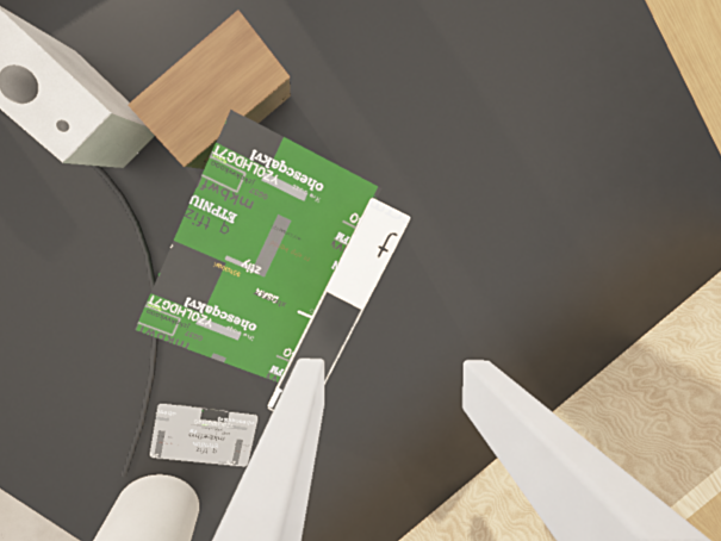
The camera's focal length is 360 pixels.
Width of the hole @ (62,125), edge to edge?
7 millimeters
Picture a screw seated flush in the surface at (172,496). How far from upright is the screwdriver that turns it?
89°
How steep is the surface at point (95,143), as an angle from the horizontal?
90°
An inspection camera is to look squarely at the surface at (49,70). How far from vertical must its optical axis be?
0°
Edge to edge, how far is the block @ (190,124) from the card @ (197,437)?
204 millimeters
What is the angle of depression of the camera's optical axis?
73°
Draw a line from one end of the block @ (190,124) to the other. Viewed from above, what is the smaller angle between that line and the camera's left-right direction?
39°
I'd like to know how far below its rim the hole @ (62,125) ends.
9 millimeters
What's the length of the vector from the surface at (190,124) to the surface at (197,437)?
267 millimeters
